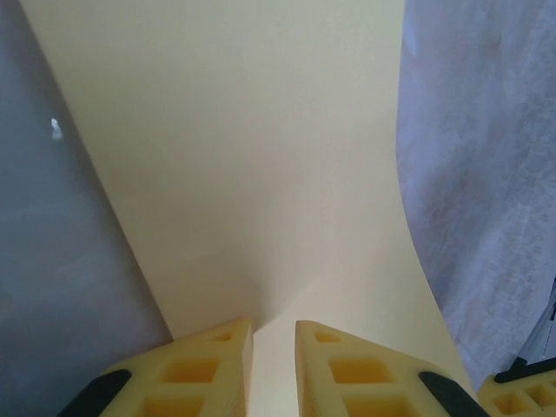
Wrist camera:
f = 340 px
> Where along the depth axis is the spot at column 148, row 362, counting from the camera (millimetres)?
68 millimetres
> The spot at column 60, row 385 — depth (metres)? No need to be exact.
0.07 metres
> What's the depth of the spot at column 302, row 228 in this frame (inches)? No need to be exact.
4 inches
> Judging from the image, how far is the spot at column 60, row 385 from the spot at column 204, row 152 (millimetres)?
56 millimetres
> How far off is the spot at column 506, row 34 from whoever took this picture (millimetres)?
175 millimetres
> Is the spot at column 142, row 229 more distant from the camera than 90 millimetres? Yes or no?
no
